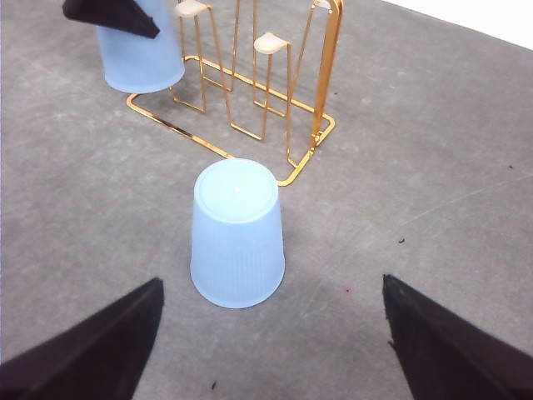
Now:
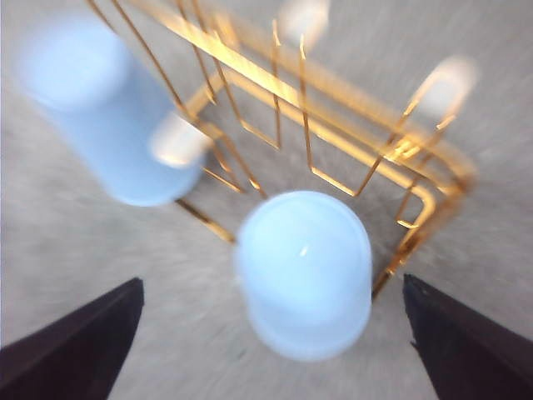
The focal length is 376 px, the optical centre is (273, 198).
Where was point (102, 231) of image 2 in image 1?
[90, 133]
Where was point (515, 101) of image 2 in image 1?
[379, 77]
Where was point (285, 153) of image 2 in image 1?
[235, 95]
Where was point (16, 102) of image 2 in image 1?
[17, 59]
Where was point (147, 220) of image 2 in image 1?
[129, 128]
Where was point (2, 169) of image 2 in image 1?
[1, 97]
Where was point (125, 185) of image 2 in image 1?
[127, 73]
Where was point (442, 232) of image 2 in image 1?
[342, 136]
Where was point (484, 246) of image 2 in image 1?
[368, 143]
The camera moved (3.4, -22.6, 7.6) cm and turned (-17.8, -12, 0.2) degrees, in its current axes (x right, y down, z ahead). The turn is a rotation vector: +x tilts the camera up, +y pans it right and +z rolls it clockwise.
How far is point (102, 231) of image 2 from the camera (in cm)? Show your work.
Same point in image 1: (90, 133)
Lens distortion: small
Corrected for the turn = (90, 133) rotated by (17.8, 12, -0.2) degrees = (166, 13)
Parallax in y = 13 - 231 = -218 px
Pixels from centre = 13 - 198 = -185 px
Depth = (focal length · move down - pixels from centre · move ahead) / parallax = (376 · (-22.6) - (-185) · 7.6) / (-218) = (-8497.6 - (-1406)) / (-218) = -7091.6 / (-218) = 32.5 cm
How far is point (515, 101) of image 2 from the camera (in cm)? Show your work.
Same point in image 1: (379, 77)
Lens distortion: small
Corrected for the turn = (379, 77) rotated by (17.8, 12, -0.2) degrees = (500, -94)
Parallax in y = -94 - 101 = -195 px
Pixels from centre = -94 - 198 = -292 px
Depth = (focal length · move down - pixels from centre · move ahead) / parallax = (376 · (-22.6) - (-292) · 7.6) / (-195) = (-8497.6 - (-2219.2)) / (-195) = -6278.4 / (-195) = 32.2 cm
